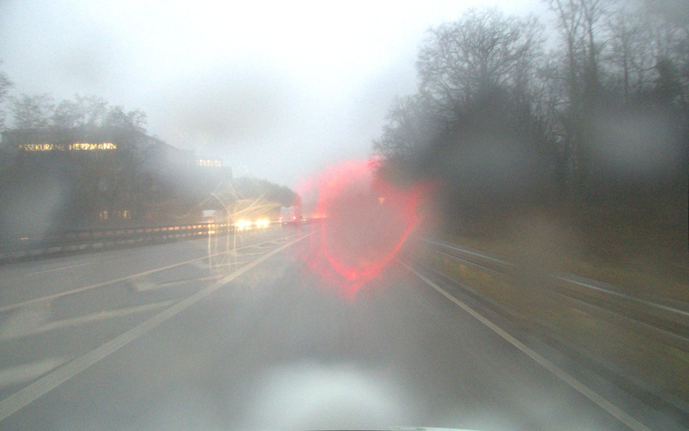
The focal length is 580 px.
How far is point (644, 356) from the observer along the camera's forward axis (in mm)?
5920

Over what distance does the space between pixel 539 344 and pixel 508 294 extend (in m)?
3.02

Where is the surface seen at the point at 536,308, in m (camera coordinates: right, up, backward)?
(2.97, -1.47, -9.23)

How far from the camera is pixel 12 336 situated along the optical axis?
25.7 feet

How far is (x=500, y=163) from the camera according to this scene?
3626 centimetres

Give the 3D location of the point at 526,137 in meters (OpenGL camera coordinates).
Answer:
(13.02, 5.24, -42.64)

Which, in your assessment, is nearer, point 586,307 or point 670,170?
point 586,307

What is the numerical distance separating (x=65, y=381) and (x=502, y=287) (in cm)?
874

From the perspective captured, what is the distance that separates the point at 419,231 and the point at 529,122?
42.9 feet

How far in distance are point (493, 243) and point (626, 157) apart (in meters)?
10.1

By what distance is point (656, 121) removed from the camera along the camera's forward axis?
20945 millimetres

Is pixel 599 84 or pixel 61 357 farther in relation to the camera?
pixel 599 84

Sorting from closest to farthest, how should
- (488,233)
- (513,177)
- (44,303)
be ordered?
(44,303) < (513,177) < (488,233)

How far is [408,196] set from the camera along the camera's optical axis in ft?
158

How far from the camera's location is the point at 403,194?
4816cm

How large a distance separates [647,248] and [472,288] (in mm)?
8228

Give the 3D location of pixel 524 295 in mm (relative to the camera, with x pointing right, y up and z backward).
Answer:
(3188, -1460, -10627)

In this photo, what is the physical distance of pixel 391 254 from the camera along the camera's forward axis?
48234mm

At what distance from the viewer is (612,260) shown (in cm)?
1866

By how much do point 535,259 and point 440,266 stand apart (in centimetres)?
543

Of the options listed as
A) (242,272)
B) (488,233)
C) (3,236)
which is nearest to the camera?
(242,272)

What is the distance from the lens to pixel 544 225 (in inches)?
997

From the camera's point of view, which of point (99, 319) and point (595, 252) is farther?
point (595, 252)
